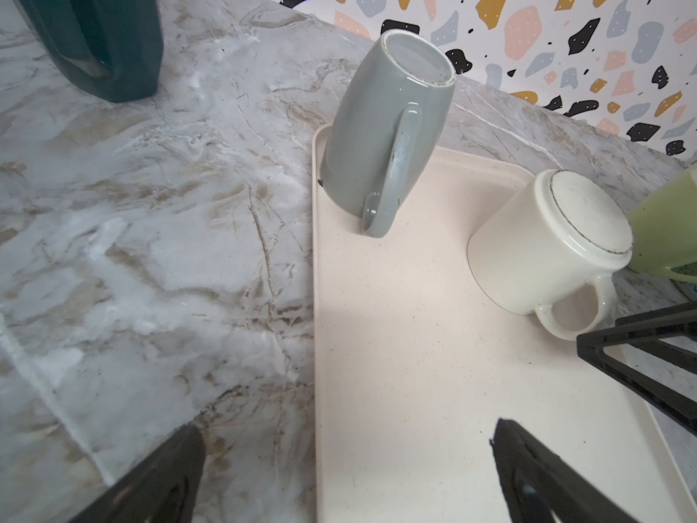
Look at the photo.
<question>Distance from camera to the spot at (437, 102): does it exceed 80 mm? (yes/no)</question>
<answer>yes</answer>
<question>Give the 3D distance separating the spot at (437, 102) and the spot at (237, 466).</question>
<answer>219 mm</answer>
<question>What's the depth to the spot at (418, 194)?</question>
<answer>281 mm</answer>
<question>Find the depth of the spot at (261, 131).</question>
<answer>261 mm</answer>
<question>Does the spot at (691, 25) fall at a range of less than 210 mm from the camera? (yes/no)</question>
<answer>no</answer>
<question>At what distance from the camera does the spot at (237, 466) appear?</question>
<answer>146 mm</answer>
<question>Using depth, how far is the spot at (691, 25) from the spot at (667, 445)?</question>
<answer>532 mm</answer>
